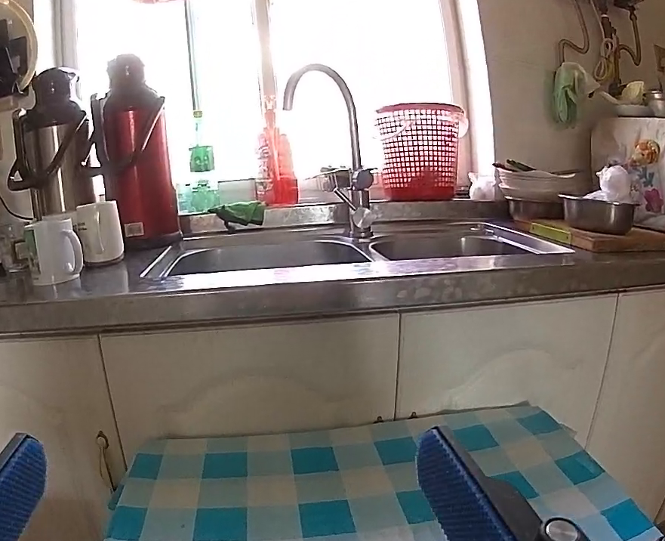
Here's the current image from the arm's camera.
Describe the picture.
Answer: A kitchen counter with a sink beneath a bright window, with flasks and mugs on the left, dishes on the right, and a checkered cloth in front.
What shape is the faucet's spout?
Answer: A tall, curved arch
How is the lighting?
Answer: Bright light from the window overexposes the view outside and backlights the items in front of it.
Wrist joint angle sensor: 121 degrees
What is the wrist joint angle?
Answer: The wrist joint angle is 121 degrees.
I'd like to know how much farther the double sink at pixel 275,253 is than point 206,423 from where the camera is.
Answer: The double sink at pixel 275,253 is 35 centimetres farther back.
